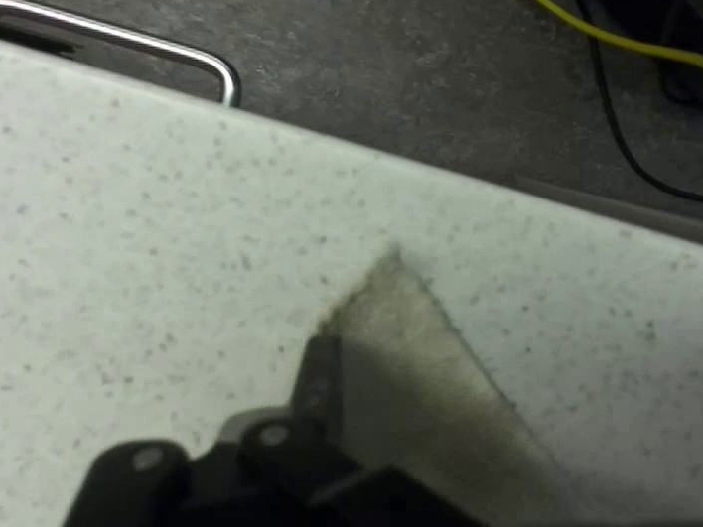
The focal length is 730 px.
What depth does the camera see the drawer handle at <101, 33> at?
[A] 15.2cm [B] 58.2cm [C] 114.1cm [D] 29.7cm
[D] 29.7cm
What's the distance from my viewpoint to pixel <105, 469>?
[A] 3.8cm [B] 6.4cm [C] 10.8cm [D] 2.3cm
[C] 10.8cm
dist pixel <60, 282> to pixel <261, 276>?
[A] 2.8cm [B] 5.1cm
[B] 5.1cm
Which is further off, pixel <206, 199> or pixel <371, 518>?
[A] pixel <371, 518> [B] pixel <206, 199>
[B] pixel <206, 199>
